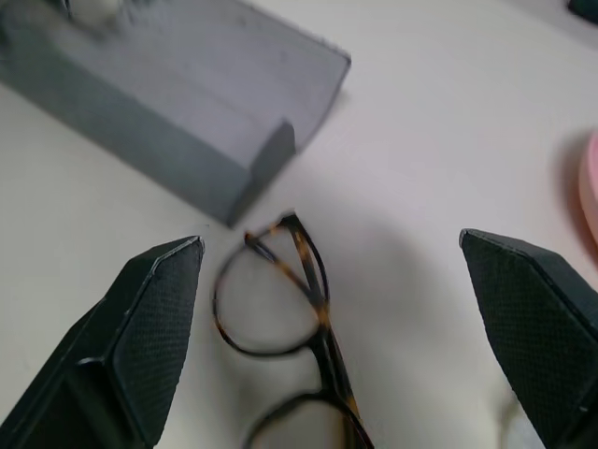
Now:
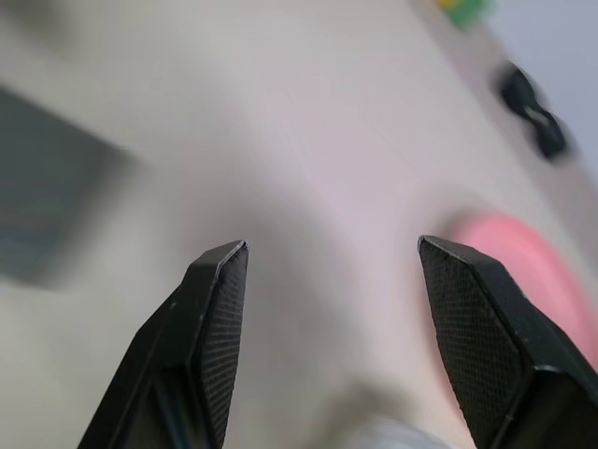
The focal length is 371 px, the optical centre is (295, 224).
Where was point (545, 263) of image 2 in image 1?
out of view
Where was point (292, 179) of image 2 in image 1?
[401, 147]
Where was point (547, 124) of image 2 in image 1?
out of view
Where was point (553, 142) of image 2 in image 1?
out of view
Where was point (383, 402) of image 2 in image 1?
hidden
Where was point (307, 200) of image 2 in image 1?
[422, 162]
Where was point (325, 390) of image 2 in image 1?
hidden
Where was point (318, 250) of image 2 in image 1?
[448, 203]
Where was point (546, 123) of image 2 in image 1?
out of view
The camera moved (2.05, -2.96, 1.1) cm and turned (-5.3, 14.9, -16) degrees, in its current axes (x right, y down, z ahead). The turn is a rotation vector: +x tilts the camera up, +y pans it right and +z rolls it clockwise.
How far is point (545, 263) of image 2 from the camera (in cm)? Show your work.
Match in image 1: out of view, so can't triangulate
Estimated depth ≈ 33.0 cm
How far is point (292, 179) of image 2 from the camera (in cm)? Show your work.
Match in image 1: (401, 147)
Lens distortion: small
Without the rotation = (401, 147) rotated by (5.3, -14.9, 16) degrees = (325, 134)
Disparity in y = 134 - 179 = -45 px
Pixels from centre = 134 - 224 = -90 px
Depth = (focal length · move down - pixels from centre · move ahead) / disparity = (371 · (-2.96) - (-90) · 1.1) / (-45) = (-1098.16 - (-99)) / (-45) = -999.16 / (-45) = 22.2 cm
